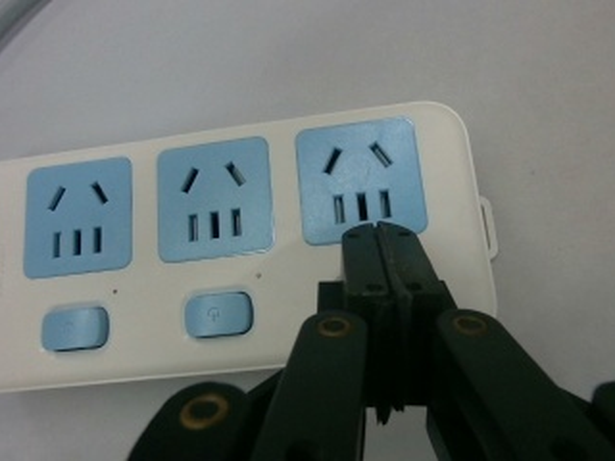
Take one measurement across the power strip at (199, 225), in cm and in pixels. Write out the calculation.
Real size: about 7.0 cm
Edges: (186, 134), (220, 372)
Apparent size = sqrt((220 - 186)^2 + (372 - 134)^2) = 240 px
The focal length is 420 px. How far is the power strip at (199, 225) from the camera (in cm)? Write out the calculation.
Distance from the camera = focal length * real size / apparent size = 420 * 7.0 / 240 = 12.2 cm
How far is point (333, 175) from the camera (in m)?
0.119
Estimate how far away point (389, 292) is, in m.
0.076
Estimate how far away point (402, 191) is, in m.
0.116
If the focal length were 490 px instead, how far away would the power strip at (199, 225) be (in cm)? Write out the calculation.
Distance from the camera = focal length * real size / apparent size = 490 * 7.0 / 240 = 14.3 cm
